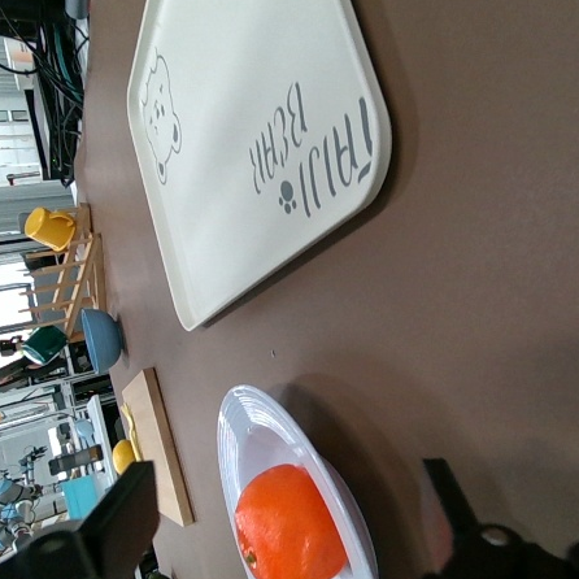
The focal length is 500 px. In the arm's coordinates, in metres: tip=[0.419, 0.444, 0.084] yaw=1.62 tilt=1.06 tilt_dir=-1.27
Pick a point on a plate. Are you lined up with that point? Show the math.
Plate: pixel (247, 430)
Spot straight below the gripper: (472, 399)
Gap right in the image ~ -0.169 m
Gap up in the image ~ -0.103 m
Image right, in the arm's axes = (cos(yaw), sin(yaw)) = (cos(1.62), sin(1.62)) = (-0.049, 0.999)
Image up, in the arm's axes = (-sin(yaw), cos(yaw)) = (-0.999, -0.049)
Move = gap right * image right + gap up * image up = -0.169 * (-0.049, 0.999) + (-0.103) * (-0.999, -0.049) = (0.111, -0.164) m
Goal = tip + move = (0.419, 0.444) + (0.111, -0.164) = (0.530, 0.280) m
Length of the move = sqrt(0.111**2 + (-0.164)**2) = 0.198 m
Lined up (within 0.02 m)? 0.198 >= 0.02, so no
